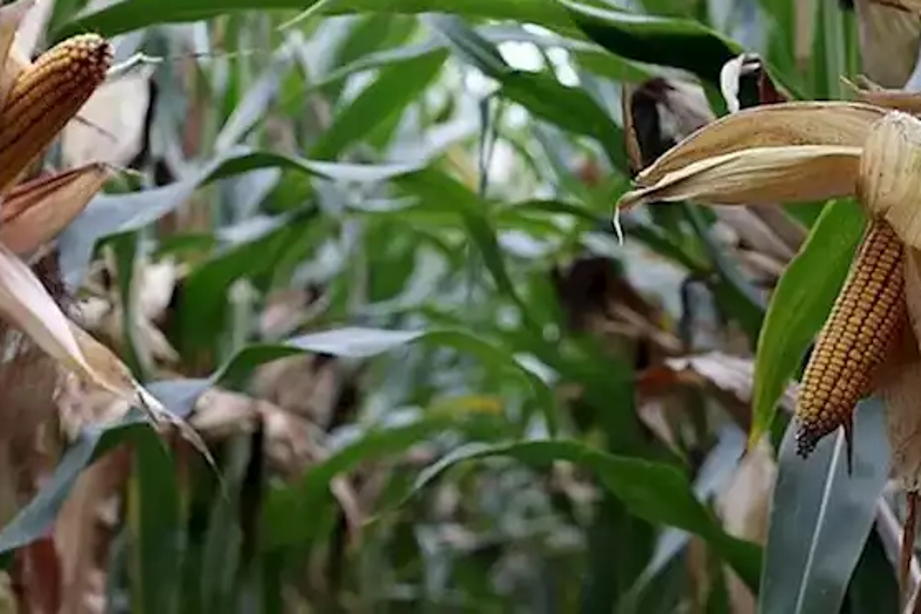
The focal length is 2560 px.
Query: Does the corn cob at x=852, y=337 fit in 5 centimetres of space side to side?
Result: Yes
